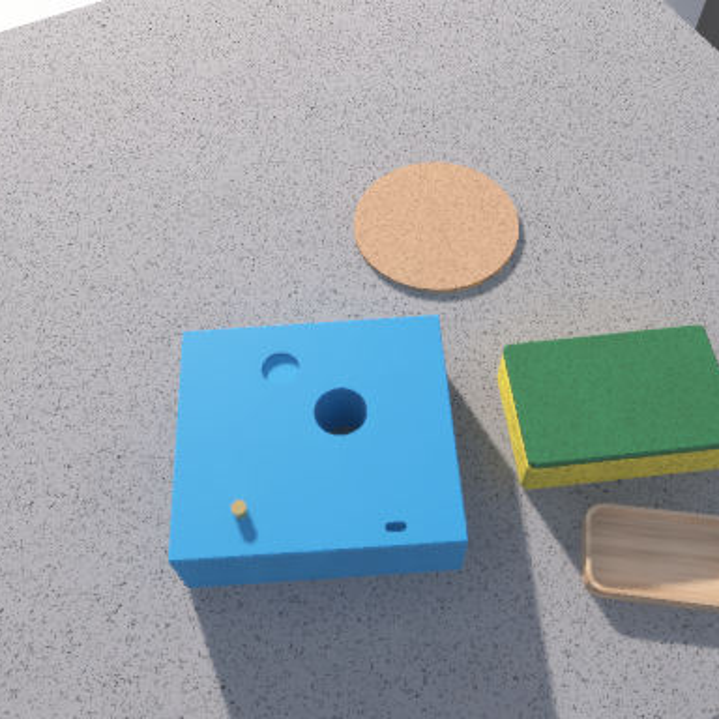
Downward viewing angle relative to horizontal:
59 deg
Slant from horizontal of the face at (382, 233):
0 deg
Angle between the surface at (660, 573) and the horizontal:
0 deg
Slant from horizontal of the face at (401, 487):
0 deg
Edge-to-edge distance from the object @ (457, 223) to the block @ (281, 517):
0.04 m
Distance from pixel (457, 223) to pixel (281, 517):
0.23 m
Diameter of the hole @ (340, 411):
0.03 m
